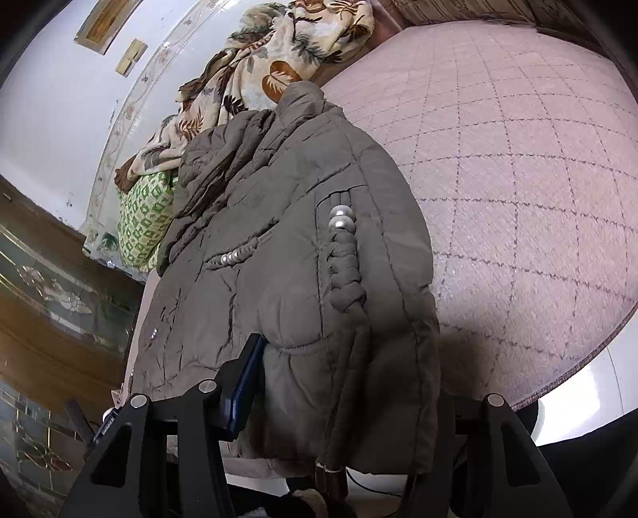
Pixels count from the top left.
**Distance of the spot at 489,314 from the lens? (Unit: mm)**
Approximately 84 millimetres.

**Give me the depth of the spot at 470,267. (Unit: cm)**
That's 9.7 centimetres.

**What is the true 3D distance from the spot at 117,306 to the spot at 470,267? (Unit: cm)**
roughly 152.7 centimetres

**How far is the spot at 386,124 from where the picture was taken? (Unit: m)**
I'd estimate 0.195 metres.

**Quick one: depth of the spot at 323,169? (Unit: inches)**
About 5.9 inches.

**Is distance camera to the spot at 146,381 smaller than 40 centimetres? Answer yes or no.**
yes

